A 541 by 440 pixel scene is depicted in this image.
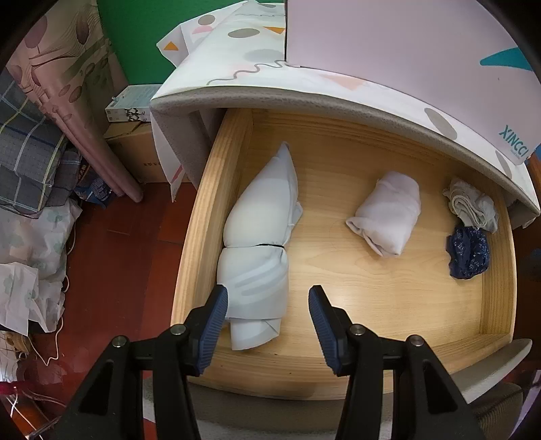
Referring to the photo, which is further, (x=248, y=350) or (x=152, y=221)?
(x=152, y=221)

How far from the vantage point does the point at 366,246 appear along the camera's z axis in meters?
0.21

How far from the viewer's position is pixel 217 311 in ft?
0.31

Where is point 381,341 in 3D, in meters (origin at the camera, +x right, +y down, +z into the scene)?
(0.047, 0.045, 0.068)

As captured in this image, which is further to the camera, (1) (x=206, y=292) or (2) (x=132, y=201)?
(2) (x=132, y=201)

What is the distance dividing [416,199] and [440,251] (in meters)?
0.10

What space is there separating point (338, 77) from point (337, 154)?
0.505 feet

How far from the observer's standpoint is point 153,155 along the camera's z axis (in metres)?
0.46

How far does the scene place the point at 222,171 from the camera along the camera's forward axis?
16.3 centimetres

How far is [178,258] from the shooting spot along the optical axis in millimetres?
530

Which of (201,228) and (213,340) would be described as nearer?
(213,340)

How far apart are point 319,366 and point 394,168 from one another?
0.865ft

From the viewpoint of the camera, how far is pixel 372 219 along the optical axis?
0.19 meters

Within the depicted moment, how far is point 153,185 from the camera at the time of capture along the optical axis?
0.59 metres

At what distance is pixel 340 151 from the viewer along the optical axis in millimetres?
251

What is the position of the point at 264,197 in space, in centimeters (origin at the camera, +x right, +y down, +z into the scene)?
(-0.2, -3.0, 17.6)

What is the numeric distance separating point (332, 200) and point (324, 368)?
0.573ft

